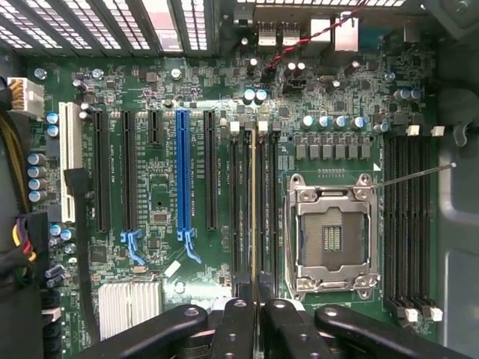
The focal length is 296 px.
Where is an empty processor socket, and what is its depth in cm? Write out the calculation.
Location: (331, 236)
Edges: (331, 186), (331, 291)
Apparent span = 291 - 186 = 105 px
Physical span ≈ 8.4 cm
Depth = focal length * physical span / apparent span = 296 * 8.4 / 105 = 23.7 cm
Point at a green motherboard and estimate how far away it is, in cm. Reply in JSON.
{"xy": [164, 187], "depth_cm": 22.7}
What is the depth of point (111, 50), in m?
0.212
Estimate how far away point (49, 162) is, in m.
0.220
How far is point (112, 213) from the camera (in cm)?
22.5
